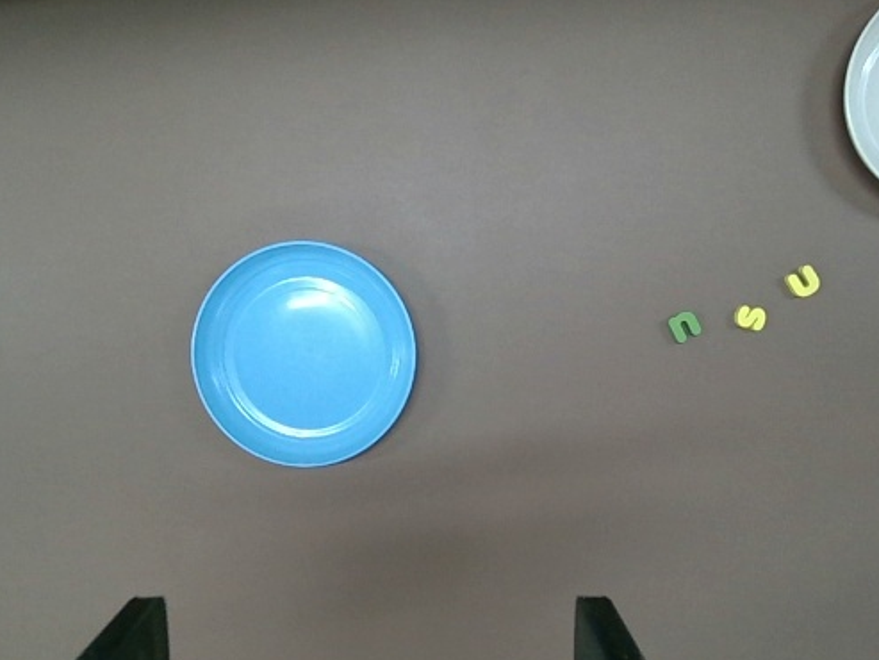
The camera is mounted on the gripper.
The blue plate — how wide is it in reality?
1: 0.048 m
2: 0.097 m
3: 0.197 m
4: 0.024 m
3
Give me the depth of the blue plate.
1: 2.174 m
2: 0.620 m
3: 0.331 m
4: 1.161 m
2
